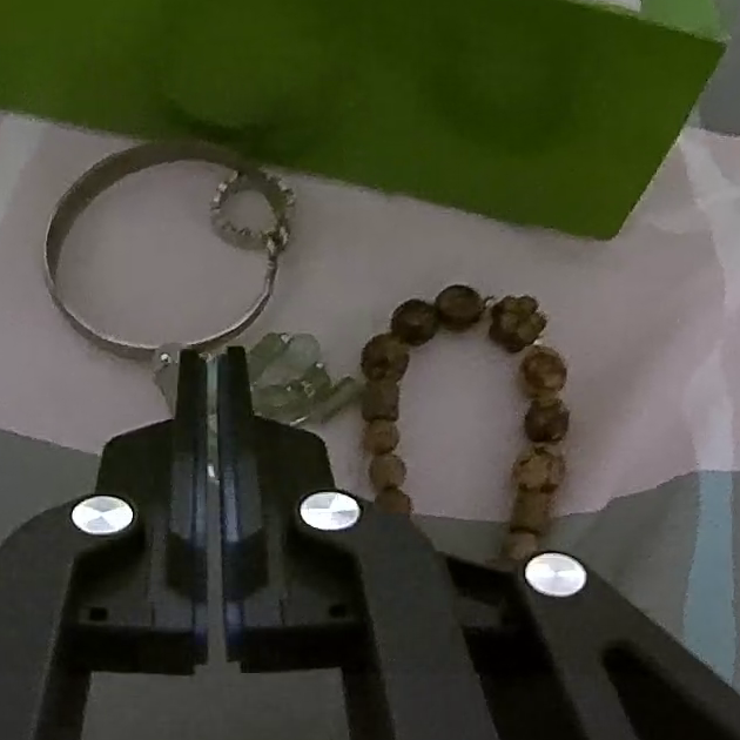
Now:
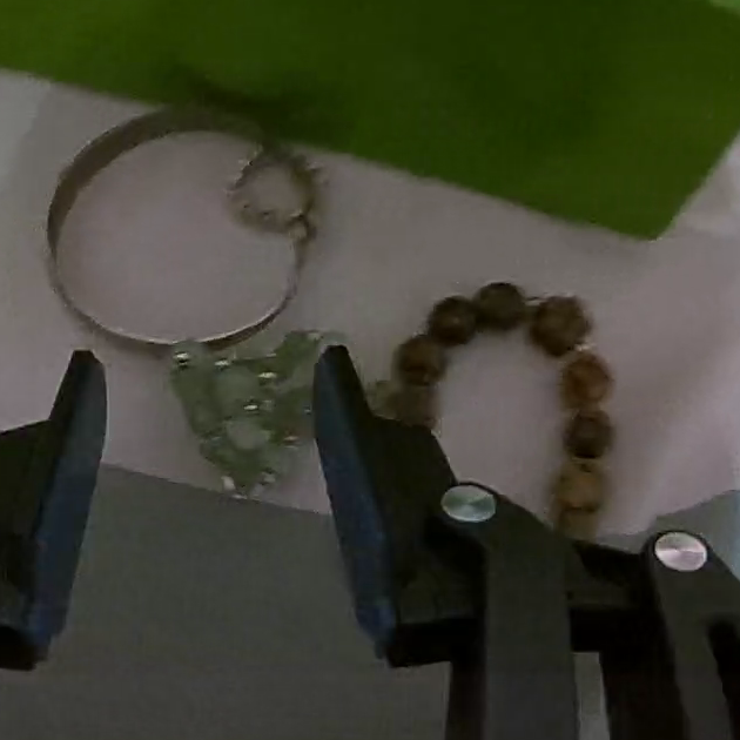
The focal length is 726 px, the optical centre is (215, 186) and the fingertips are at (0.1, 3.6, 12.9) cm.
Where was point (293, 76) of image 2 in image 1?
[267, 108]
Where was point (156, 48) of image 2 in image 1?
[144, 87]
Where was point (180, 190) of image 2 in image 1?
[167, 213]
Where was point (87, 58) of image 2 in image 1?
[81, 97]
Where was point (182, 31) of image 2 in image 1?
[166, 71]
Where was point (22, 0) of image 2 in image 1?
[18, 47]
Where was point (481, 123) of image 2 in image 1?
[434, 141]
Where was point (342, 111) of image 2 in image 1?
[313, 138]
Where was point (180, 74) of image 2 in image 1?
[165, 110]
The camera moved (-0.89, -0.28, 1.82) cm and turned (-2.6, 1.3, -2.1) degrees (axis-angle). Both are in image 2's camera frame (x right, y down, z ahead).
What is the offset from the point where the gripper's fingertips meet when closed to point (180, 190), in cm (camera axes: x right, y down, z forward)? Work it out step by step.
Match in image 1: (167, 213)
Lens distortion: small
With the camera's turn undone = (167, 213) rotated by (2.6, -1.3, 2.1) degrees = (150, 178)
Shift in x = 150 - 180 = -30 px
Pixels from centre = 150 - 215 = -65 px
Depth = (focal length * move right - pixels from centre * move ahead) / shift = (726 * (-0.89) - (-65) * 1.82) / (-30) = (-646.14 - (-118.3)) / (-30) = -527.84 / (-30) = 17.6 cm
Right of the camera = (x - centre x) * depth / focal length = (180 - 215) * 17.6 / 726 = -0.8 cm
Down from the camera = (y - centre y) * depth / focal length = (190 - 186) * 17.6 / 726 = 0.1 cm
From the fingertips = (right, down, depth) - fingertips = (-0.8, 0.1, 17.6) - (0.1, 3.6, 12.9) = (-0.9, -3.5, 4.7) cm
Between the fingers? no
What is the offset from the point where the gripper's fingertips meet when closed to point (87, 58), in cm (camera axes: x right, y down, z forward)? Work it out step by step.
Match in image 1: (81, 97)
Lens distortion: small
With the camera's turn undone = (81, 97) rotated by (2.6, -1.3, 2.1) degrees = (67, 58)
Shift in x = 67 - 87 = -20 px
Pixels from centre = 67 - 215 = -148 px
Depth = (focal length * move right - pixels from centre * move ahead) / shift = (726 * (-0.89) - (-148) * 1.82) / (-20) = (-646.14 - (-269.36)) / (-20) = -376.78 / (-20) = 18.8 cm
Right of the camera = (x - centre x) * depth / focal length = (87 - 215) * 18.8 / 726 = -3.3 cm
Down from the camera = (y - centre y) * depth / focal length = (58 - 186) * 18.8 / 726 = -3.3 cm
From the fingertips = (right, down, depth) - fingertips = (-3.3, -3.3, 18.8) - (0.1, 3.6, 12.9) = (-3.4, -6.9, 5.9) cm
Between the fingers? no
